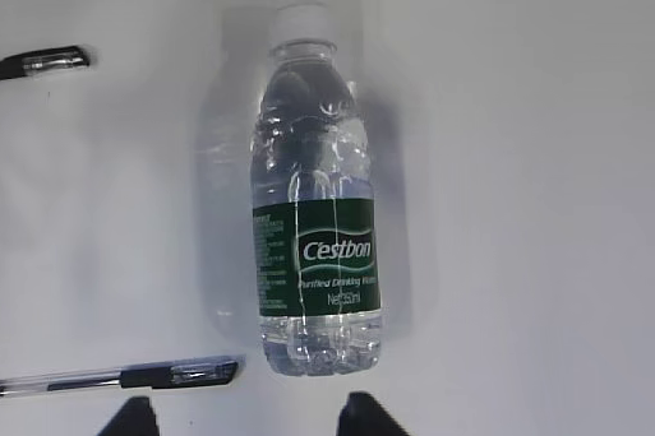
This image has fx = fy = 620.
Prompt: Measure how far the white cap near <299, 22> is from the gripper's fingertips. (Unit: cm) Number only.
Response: 23.2

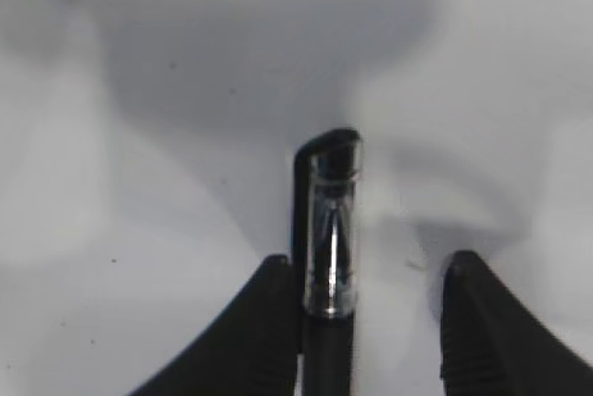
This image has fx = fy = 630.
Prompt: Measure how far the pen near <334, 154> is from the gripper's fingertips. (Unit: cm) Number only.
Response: 2.5

